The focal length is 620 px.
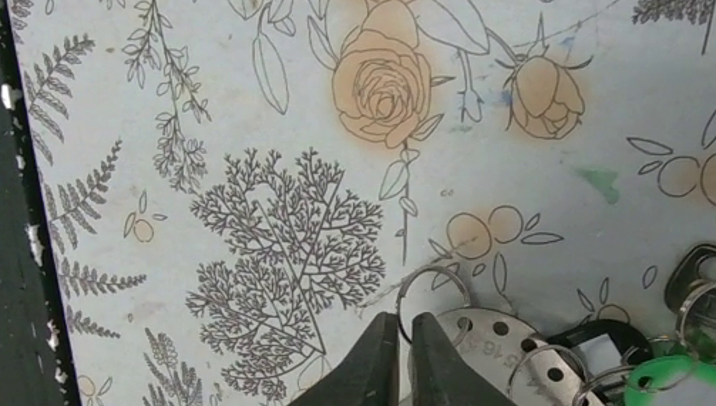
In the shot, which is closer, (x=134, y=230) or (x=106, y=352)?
(x=134, y=230)

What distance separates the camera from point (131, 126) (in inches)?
7.32

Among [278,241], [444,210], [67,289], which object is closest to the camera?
[444,210]

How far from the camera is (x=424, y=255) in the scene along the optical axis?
16.3cm

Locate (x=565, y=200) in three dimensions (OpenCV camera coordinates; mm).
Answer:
(50, -1, 146)

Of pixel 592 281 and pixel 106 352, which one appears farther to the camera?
pixel 106 352

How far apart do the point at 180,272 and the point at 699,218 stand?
0.147m

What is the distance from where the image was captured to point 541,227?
0.149m

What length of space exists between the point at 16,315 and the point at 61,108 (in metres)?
0.083

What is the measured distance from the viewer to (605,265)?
5.75 inches

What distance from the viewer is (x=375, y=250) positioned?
0.552 feet

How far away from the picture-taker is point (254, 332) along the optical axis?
191mm

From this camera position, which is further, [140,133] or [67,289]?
[67,289]

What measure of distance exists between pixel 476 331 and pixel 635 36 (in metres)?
0.081

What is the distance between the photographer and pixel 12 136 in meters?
0.203

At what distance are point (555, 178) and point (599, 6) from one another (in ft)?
0.128

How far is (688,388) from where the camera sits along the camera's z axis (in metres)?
0.141

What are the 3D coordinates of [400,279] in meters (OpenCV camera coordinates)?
(0.012, 0.021, 0.168)

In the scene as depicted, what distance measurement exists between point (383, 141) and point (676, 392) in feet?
0.314

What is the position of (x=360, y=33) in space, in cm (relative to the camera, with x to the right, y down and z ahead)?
(0.1, -4.1, 15.3)

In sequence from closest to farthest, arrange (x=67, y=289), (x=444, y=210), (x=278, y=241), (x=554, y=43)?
(x=554, y=43) → (x=444, y=210) → (x=278, y=241) → (x=67, y=289)

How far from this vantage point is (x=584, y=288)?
15.0cm

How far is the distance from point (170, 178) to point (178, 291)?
0.037 m
